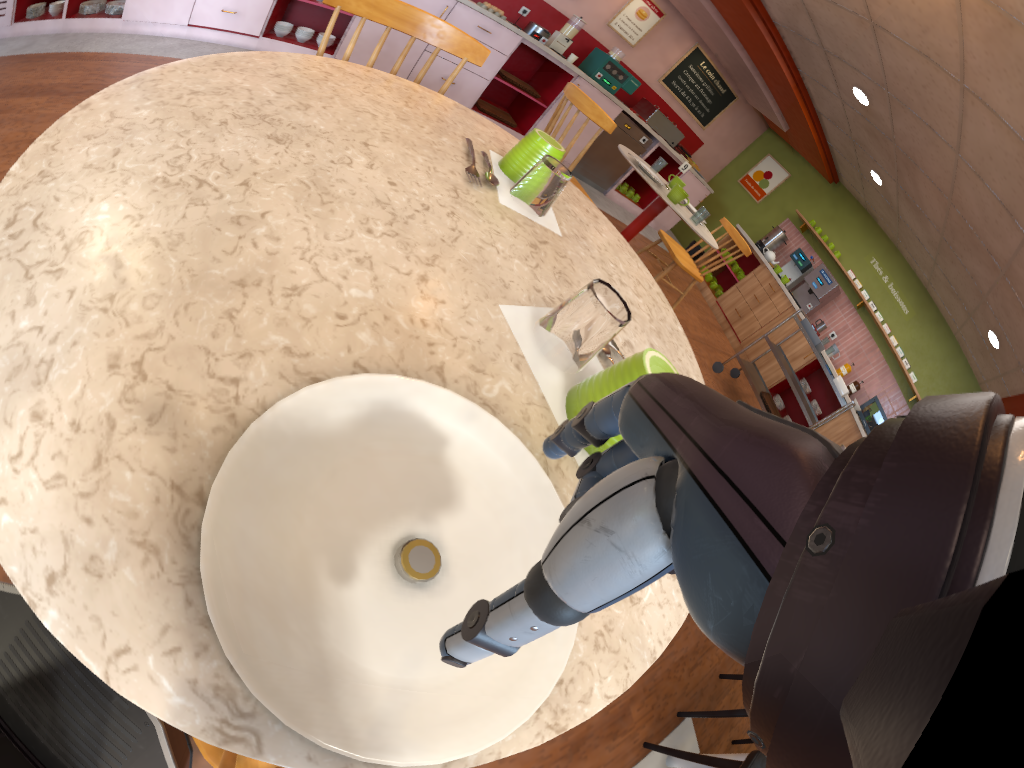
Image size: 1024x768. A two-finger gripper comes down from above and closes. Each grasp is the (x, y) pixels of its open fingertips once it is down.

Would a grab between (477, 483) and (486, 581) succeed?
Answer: No

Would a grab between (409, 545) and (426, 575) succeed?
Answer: No

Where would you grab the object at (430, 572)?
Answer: [[399, 523], [430, 600]]

